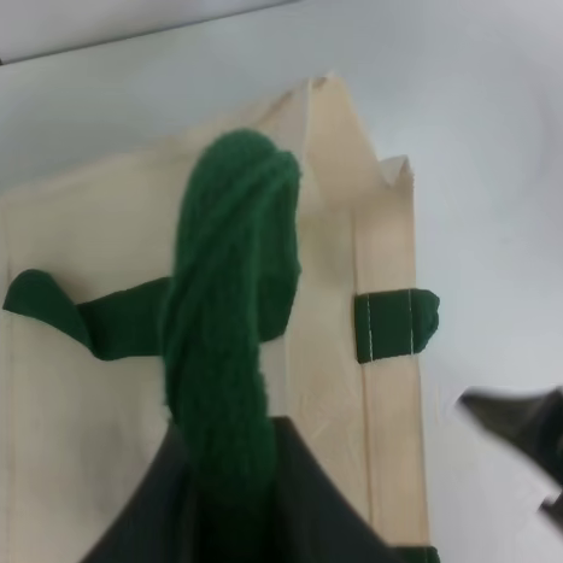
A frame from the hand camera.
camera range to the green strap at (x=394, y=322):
43.4 centimetres
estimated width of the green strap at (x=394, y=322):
5.0 centimetres
